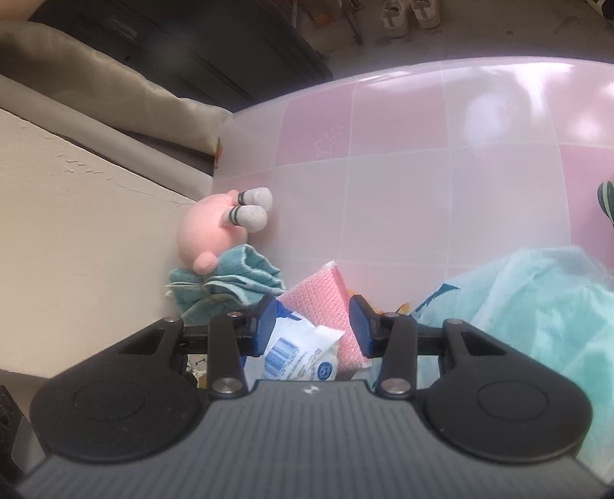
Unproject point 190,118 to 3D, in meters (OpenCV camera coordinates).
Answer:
(-0.160, -0.156, 0.331)

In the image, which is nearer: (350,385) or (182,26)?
(350,385)

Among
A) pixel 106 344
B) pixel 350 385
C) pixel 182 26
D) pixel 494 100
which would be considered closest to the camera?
pixel 350 385

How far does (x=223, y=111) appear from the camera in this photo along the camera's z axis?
399mm

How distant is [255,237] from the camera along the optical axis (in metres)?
0.307

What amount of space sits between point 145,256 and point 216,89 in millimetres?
304

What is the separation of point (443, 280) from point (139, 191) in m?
0.332

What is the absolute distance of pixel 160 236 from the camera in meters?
0.330

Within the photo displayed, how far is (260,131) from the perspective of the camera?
13.73 inches

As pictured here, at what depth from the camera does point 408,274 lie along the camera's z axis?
20.7 centimetres

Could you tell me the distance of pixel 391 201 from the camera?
229mm

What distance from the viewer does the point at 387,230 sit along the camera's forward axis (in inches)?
8.86

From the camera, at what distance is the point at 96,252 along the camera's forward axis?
10.12 inches

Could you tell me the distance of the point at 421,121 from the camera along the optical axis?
0.752 feet

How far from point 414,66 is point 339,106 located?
0.306 feet

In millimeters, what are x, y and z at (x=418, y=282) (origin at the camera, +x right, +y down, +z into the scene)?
(78, 34, 201)

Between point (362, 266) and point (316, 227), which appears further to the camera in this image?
point (316, 227)

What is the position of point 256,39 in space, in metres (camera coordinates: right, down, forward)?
(-0.113, -0.405, 0.481)

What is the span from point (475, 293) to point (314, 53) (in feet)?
2.358

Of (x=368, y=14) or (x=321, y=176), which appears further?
(x=368, y=14)

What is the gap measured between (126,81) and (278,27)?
0.431 m

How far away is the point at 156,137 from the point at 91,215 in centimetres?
13.2

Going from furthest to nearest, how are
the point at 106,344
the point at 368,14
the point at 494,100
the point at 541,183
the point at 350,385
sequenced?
the point at 368,14 > the point at 106,344 > the point at 494,100 > the point at 541,183 > the point at 350,385
